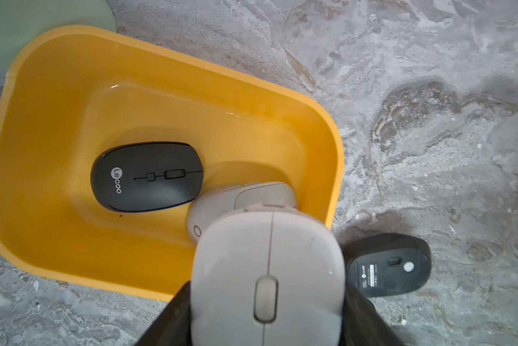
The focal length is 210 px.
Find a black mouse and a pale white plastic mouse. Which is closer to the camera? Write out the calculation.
Black mouse: pixel (148, 175), depth ≈ 18.3 cm
Pale white plastic mouse: pixel (267, 283), depth ≈ 7.2 cm
Comparison: 7.2 < 18.3
Closer: pale white plastic mouse
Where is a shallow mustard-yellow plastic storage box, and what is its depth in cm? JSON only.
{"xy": [100, 90], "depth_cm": 20.2}
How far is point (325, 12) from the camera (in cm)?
22.5
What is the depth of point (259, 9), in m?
0.22
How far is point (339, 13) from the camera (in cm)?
22.7
